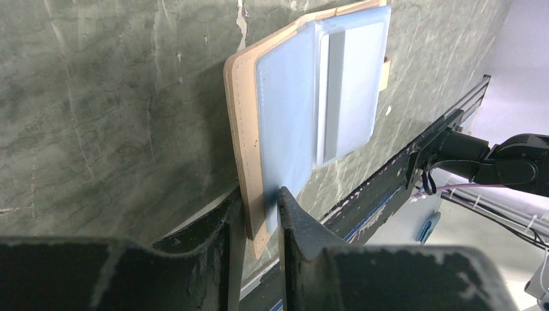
**Of the two, pixel (145,233) and pixel (415,37), which one is farther back?
a. pixel (145,233)
b. pixel (415,37)**
b.

**From the camera's point of view, is pixel (491,112) or pixel (228,289) farther away?
a. pixel (228,289)
b. pixel (491,112)**
b.

**Need to know the nearer one: pixel (246,80) or pixel (545,103).
a. pixel (246,80)
b. pixel (545,103)**
a.

**What's the camera's distance to pixel (242,44)?
a. 1.9 cm
b. 12.5 cm
c. 3.5 cm
d. 6.6 cm**
b.

**Could you work out the distance between pixel (242,44) and pixel (145,233)?
a. 20.1 cm
b. 9.7 cm
c. 4.6 cm**
b.

